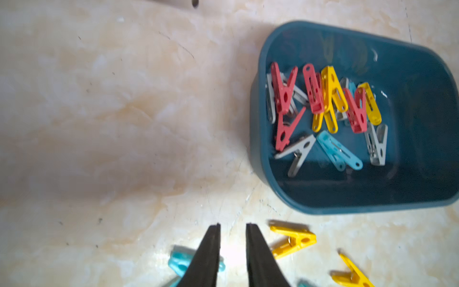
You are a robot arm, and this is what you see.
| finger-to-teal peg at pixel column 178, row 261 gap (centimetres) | 10 |
